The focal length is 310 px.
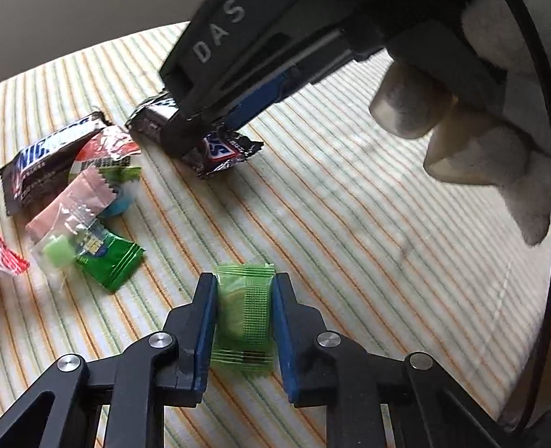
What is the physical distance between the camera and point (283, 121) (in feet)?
0.666

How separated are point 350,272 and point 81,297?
13.3 centimetres

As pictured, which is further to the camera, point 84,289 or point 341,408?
point 84,289

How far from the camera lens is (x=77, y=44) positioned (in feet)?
1.501

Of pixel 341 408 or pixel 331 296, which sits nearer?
pixel 341 408

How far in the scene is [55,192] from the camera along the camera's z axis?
137 mm

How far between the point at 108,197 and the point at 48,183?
0.043 metres

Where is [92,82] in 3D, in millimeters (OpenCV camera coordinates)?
(-141, -110, 187)

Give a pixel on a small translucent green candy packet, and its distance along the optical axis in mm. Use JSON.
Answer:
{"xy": [244, 318], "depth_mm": 113}

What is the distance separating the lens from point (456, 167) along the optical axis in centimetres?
7.6

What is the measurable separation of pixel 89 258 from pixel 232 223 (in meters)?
0.074

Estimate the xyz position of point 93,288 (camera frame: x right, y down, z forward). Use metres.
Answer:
(-0.083, 0.032, 0.121)

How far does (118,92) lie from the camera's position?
186 millimetres

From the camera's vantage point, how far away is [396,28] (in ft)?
0.199

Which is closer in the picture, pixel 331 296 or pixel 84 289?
pixel 84 289

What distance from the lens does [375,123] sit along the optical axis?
0.225m

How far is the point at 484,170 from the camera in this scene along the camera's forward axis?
0.070 meters

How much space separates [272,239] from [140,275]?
0.068 m
